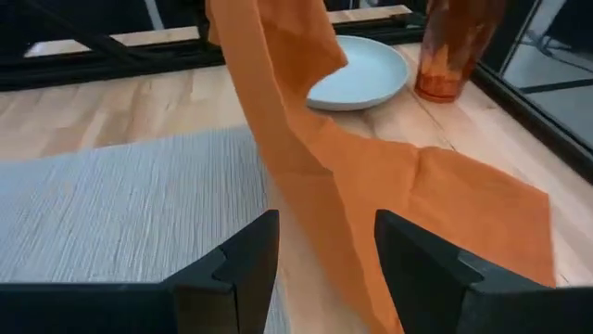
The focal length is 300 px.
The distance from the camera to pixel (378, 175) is 30 cm.
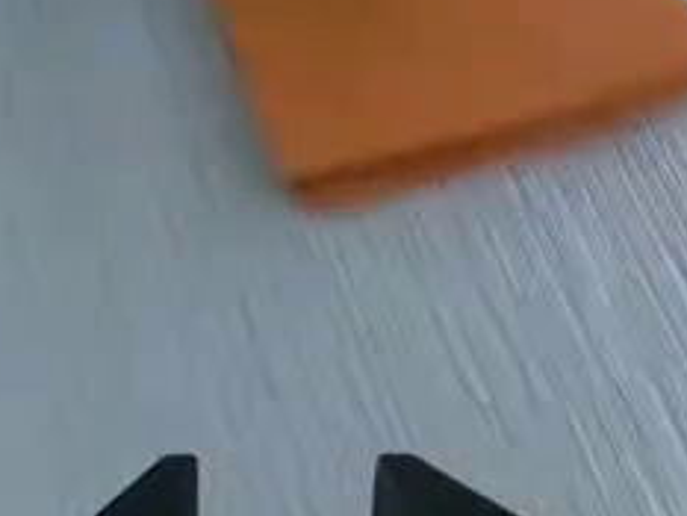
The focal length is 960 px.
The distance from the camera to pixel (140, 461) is 24 cm.
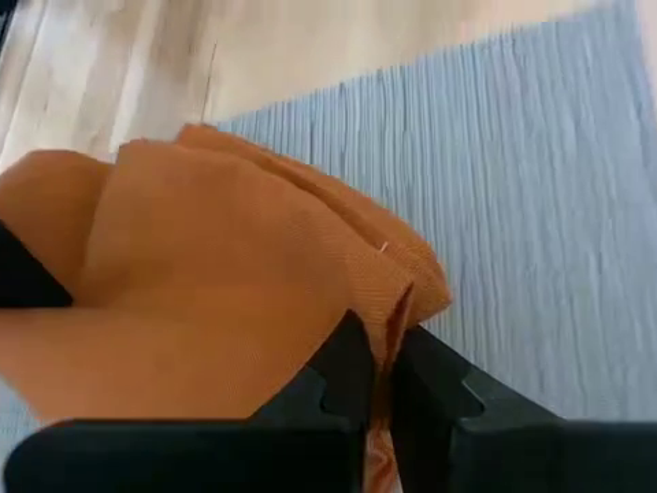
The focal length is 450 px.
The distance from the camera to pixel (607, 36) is 18 cm.
